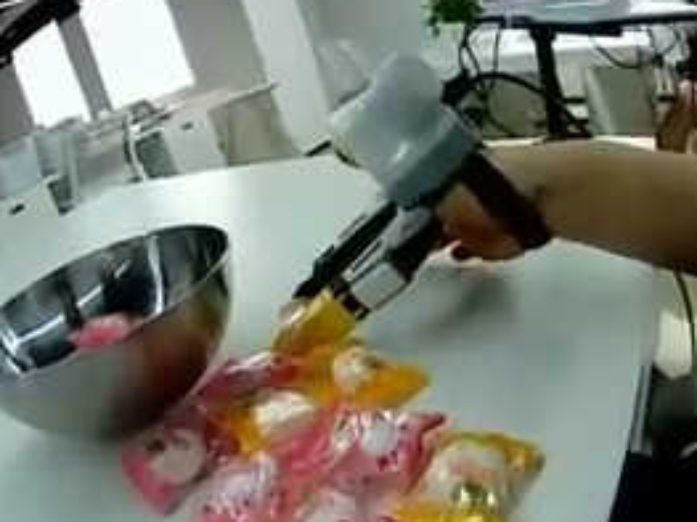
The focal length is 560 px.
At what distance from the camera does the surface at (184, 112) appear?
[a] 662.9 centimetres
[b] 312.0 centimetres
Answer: [b] 312.0 centimetres
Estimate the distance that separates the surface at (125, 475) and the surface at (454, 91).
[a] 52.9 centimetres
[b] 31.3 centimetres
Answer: [b] 31.3 centimetres
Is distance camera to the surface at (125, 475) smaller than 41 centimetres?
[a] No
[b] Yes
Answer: [b] Yes
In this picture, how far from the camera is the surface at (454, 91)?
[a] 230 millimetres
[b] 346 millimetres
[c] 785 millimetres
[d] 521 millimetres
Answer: [b] 346 millimetres
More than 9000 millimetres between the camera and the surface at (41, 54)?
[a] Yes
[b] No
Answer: [b] No
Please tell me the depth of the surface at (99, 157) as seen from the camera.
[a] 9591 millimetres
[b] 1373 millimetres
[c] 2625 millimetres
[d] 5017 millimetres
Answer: [c] 2625 millimetres
